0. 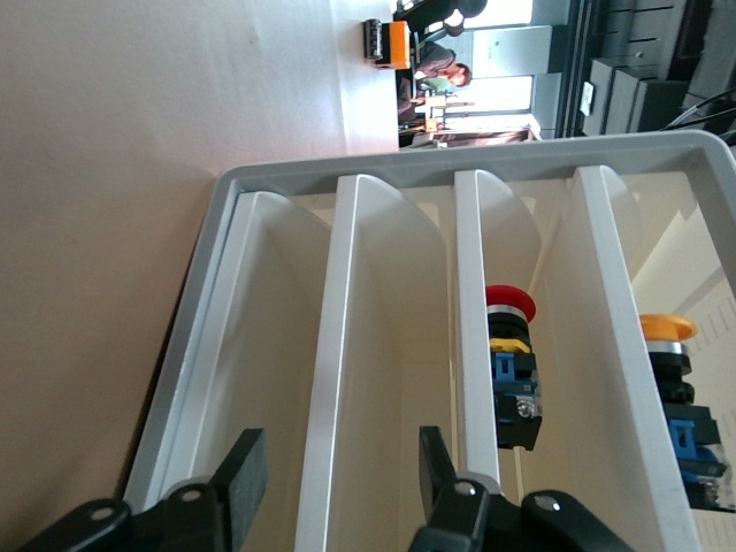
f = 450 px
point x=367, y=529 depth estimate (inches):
9.3
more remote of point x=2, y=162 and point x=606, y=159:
point x=606, y=159
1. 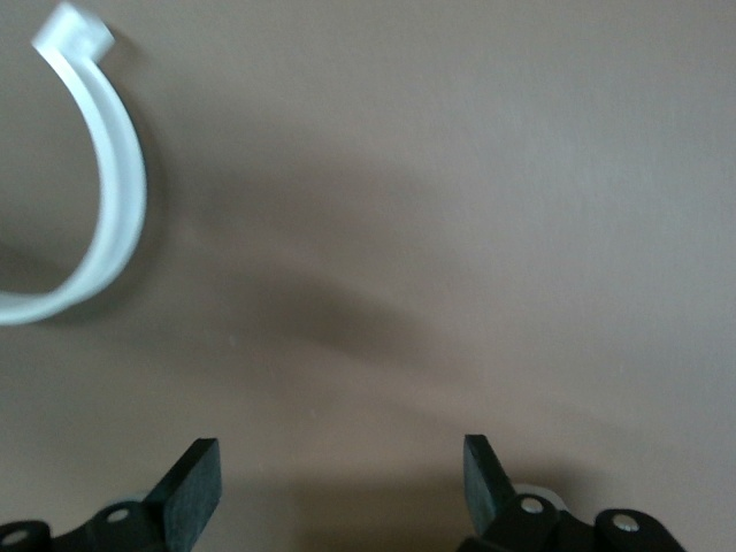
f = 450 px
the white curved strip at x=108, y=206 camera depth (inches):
8.4
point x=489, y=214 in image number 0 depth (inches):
10.4
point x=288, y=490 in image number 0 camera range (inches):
11.2
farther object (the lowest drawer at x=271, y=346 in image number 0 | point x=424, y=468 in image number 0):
lowest drawer at x=271, y=346 in image number 0
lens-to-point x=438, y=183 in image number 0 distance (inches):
10.4
